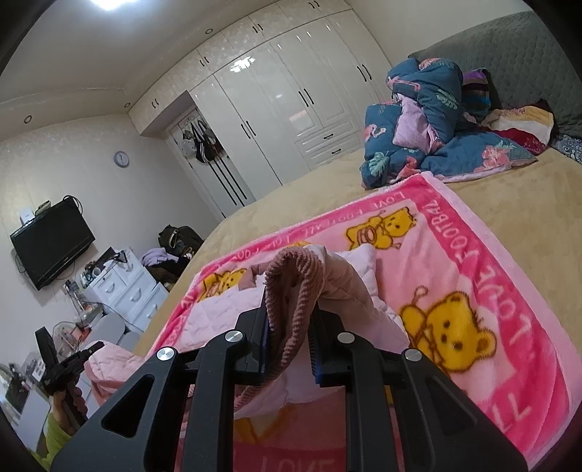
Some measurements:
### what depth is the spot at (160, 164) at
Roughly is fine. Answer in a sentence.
The range from the camera to the spot at (160, 164) is 2.8 meters.

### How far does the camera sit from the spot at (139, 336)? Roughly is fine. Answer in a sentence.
The distance from the camera to the spot at (139, 336) is 1.2 meters.

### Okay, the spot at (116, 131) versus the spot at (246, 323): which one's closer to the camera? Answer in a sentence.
Looking at the spot at (116, 131) and the spot at (246, 323), the camera sits closer to the spot at (246, 323).

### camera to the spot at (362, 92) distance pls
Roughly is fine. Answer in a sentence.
The range from the camera to the spot at (362, 92) is 2.1 meters.

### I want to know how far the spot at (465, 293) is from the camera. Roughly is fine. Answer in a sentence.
From the viewpoint of this photo, the spot at (465, 293) is 0.3 meters away.

